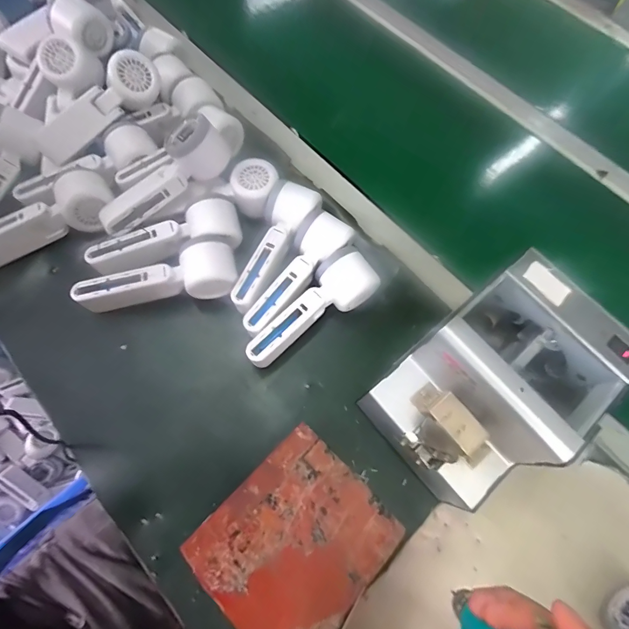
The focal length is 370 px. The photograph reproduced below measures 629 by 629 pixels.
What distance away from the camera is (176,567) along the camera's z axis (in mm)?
339

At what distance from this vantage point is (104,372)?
39.2 cm

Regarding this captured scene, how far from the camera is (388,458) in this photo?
0.39 metres

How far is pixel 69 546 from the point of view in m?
0.45

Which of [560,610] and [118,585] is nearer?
[560,610]

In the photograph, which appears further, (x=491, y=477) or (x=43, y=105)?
(x=43, y=105)

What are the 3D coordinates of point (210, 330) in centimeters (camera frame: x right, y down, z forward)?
(-11.6, 1.7, 41.6)

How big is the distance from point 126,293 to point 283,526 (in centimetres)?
27.2

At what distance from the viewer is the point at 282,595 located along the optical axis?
0.30m

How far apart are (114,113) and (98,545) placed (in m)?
0.52

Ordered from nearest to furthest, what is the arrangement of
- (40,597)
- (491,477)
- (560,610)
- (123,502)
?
(560,610), (491,477), (123,502), (40,597)

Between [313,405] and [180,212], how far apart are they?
26.9 cm

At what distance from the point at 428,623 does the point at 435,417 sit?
7.49 inches

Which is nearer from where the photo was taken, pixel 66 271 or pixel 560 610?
pixel 560 610

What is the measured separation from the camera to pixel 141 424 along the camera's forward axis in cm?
38.1

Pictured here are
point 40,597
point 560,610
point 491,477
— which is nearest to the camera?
point 560,610

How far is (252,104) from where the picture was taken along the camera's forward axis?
542 mm

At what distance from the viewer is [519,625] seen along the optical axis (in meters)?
0.22

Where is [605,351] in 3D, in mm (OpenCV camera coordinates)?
(219, 28, 278)

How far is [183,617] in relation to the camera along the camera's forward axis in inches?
12.86

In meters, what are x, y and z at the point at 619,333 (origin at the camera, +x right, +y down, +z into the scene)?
(0.234, 0.014, 0.284)

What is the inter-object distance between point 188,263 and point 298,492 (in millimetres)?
255

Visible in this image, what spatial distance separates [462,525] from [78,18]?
27.39 inches
